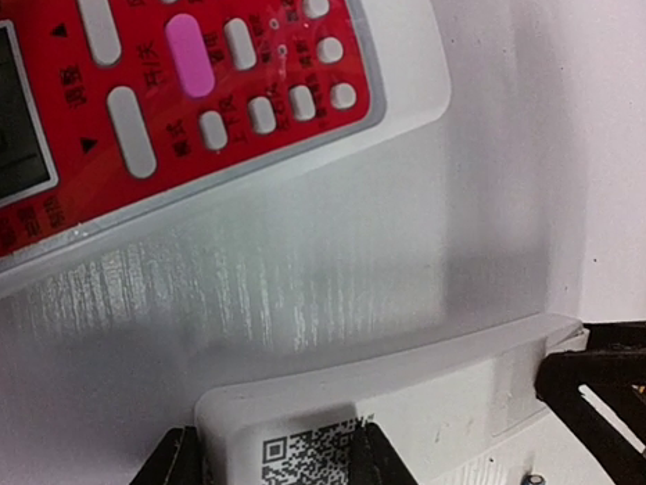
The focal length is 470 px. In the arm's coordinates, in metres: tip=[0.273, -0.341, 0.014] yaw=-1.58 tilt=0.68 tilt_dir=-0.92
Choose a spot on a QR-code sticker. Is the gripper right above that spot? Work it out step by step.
QR-code sticker: at (305, 463)
Where the gripper would land: (271, 450)
Gap right in the image ≈ 0.003 m
Gap up in the image ≈ 0.001 m
Image right, in the arm's axes = (cos(yaw), sin(yaw)) = (cos(-1.58), sin(-1.58)) = (-0.009, -1.000)
Image up, in the arm's axes = (-sin(yaw), cos(yaw)) = (1.000, -0.009)
Move = gap right · image right + gap up · image up = 0.003 · (-0.009, -1.000) + 0.001 · (1.000, -0.009) = (0.001, -0.003) m
Target = tip + move = (0.273, -0.341) + (0.001, -0.003) = (0.274, -0.344) m
Distance to move = √(0.001² + (-0.003)²) = 0.003 m
Lined up (within 0.02 m)? 0.003 < 0.02, so yes
